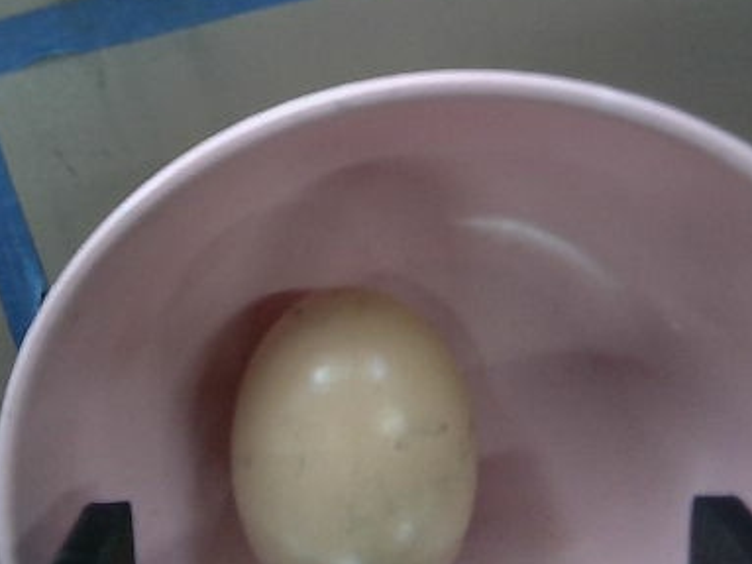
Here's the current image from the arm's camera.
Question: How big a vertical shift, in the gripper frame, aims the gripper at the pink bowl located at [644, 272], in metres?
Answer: up by 0.04

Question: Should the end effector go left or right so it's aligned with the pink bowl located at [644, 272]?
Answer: right

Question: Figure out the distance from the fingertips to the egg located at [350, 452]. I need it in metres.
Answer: 0.02

